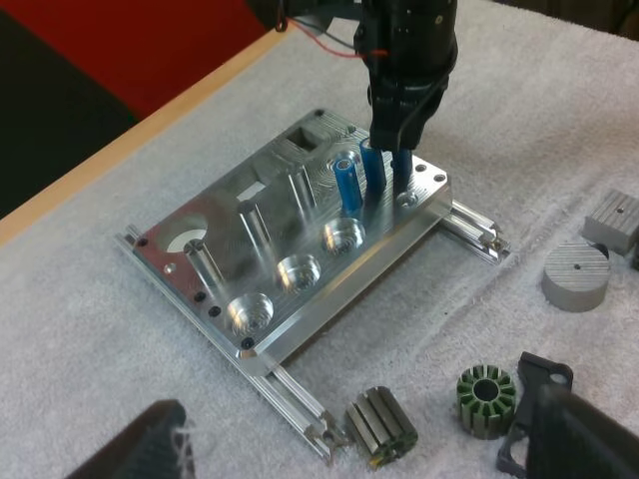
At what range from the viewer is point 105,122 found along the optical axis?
1091 millimetres

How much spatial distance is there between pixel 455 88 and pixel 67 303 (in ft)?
1.573

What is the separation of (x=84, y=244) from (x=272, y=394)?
308 millimetres

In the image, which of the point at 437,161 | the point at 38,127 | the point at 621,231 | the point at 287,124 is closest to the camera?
the point at 621,231

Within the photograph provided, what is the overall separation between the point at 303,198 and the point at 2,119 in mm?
671

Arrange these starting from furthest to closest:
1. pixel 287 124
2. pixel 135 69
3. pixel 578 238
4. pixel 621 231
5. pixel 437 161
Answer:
pixel 135 69 > pixel 287 124 > pixel 437 161 > pixel 578 238 > pixel 621 231

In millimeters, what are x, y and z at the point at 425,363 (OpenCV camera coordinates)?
(75, 91, 490)

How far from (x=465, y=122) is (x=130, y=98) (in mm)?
685

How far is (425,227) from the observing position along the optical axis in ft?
1.780

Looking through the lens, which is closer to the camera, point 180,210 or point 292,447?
point 292,447

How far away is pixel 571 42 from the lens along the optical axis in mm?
714

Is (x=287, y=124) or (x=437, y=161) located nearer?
(x=437, y=161)

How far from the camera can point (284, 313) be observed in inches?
18.90

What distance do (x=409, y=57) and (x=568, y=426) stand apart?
1.205 feet

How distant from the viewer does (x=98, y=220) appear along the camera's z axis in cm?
67.7

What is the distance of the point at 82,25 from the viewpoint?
0.978 m

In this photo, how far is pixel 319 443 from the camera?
452 mm

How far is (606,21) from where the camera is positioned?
1.720 metres

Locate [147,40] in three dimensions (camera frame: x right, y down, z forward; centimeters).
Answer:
(-32.3, -36.6, 106.7)

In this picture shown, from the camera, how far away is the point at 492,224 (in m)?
0.538

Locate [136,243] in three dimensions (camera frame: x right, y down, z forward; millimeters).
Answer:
(-179, -6, 558)

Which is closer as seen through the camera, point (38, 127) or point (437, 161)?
point (437, 161)

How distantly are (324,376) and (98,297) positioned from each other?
0.254 meters
